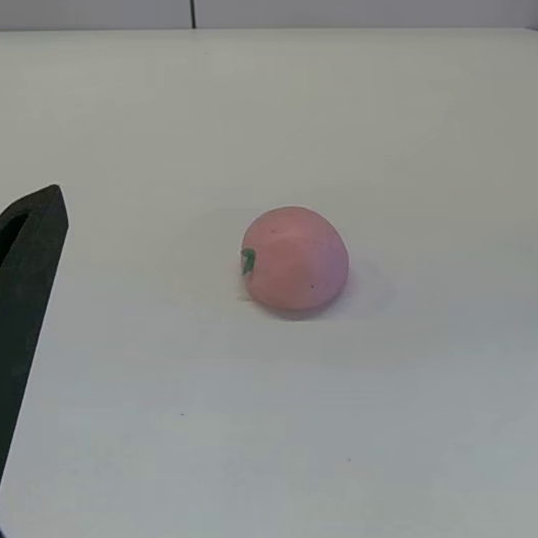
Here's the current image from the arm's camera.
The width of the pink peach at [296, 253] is 0.058 metres.
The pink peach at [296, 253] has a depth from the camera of 0.344 metres.
